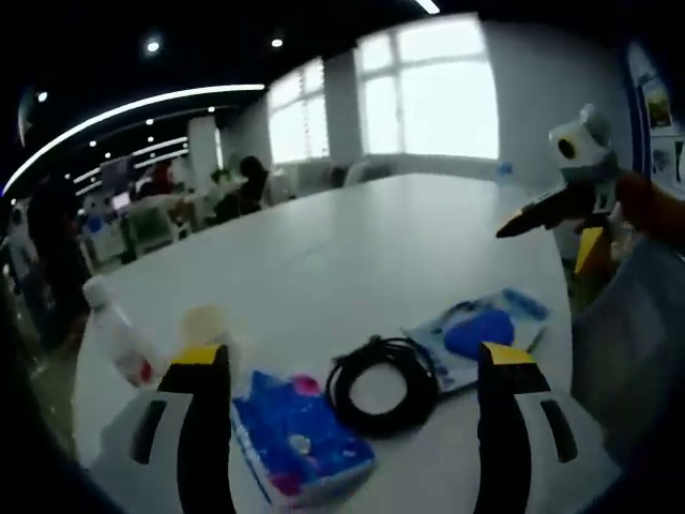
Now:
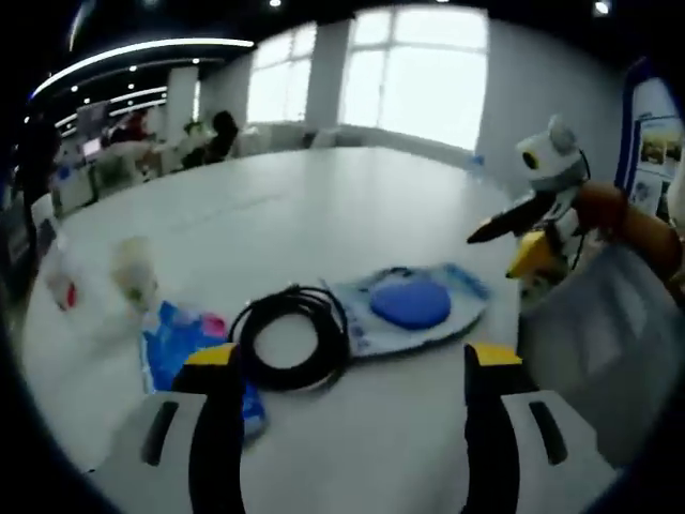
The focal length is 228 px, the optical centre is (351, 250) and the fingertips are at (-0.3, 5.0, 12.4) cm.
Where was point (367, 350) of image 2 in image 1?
[453, 385]
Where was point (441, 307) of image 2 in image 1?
[506, 334]
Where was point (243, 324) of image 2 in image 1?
[336, 380]
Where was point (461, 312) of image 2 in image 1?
[523, 335]
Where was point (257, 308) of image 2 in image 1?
[346, 364]
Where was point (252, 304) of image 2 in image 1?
[340, 361]
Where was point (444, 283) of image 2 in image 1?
[505, 309]
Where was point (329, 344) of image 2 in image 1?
[418, 386]
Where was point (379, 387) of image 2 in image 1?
[465, 416]
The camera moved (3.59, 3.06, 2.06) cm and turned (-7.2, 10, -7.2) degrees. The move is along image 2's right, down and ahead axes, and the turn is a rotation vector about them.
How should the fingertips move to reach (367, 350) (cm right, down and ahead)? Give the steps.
Same point in image 1: (453, 385)
Lens distortion: too large to triangulate
Depth ≈ 18.8 cm
Right of the camera ≈ 1.4 cm
Down from the camera ≈ 8.8 cm
From the fingertips = (right, down, depth) − fingertips = (1.4, 8.8, 18.8) − (-0.3, 5.0, 12.4) = (1.7, 3.8, 6.4) cm
Between the fingers? no
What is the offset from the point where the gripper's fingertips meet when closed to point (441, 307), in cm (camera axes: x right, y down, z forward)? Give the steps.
Same point in image 1: (506, 334)
Lens distortion: too large to triangulate
Depth ≈ 24.6 cm
Right of the camera ≈ 10.5 cm
Down from the camera ≈ 6.7 cm
From the fingertips = (right, down, depth) − fingertips = (10.5, 6.7, 24.6) − (-0.3, 5.0, 12.4) = (10.8, 1.7, 12.2) cm
Between the fingers? no
